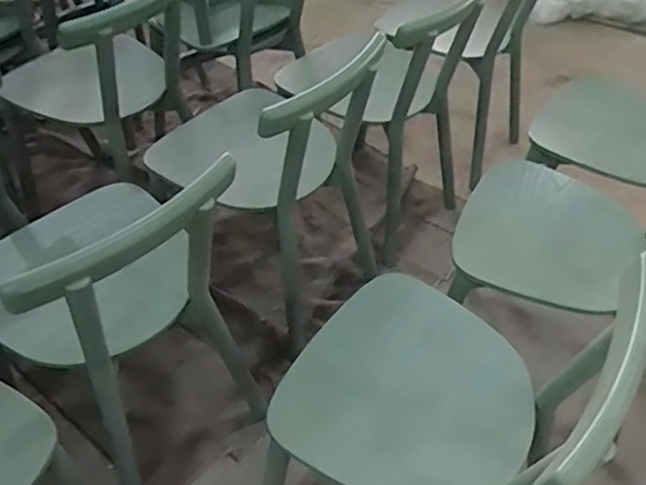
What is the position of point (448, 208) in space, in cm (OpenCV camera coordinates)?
(44.1, -11.8, 214.1)

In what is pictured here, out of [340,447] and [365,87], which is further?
[365,87]

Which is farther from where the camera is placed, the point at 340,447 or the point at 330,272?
the point at 330,272

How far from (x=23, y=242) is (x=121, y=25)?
0.506 metres

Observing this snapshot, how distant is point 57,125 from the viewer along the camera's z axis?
1787mm

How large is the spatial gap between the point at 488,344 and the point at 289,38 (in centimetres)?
141.2

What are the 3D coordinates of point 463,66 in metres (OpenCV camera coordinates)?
(0.478, -0.595, 2.062)

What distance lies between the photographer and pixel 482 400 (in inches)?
40.99

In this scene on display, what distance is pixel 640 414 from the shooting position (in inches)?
61.97

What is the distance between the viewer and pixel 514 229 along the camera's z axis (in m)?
1.472

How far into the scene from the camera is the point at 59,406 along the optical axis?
147.2 centimetres

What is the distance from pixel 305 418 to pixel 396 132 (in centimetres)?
98.8

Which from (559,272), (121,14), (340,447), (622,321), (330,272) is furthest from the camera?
(330,272)

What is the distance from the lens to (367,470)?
95.3cm

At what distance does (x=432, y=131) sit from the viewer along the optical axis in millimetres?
2047

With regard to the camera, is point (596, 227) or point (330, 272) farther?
point (330, 272)

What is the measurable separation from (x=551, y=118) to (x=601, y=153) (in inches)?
6.39

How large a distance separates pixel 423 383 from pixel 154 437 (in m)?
0.721

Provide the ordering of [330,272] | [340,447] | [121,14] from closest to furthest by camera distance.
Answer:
[340,447]
[121,14]
[330,272]

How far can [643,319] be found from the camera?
0.813 metres

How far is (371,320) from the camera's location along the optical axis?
1.125 m

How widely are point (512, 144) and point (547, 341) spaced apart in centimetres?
102.5

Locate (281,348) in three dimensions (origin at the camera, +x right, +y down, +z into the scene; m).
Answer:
(-0.114, 0.294, 1.695)
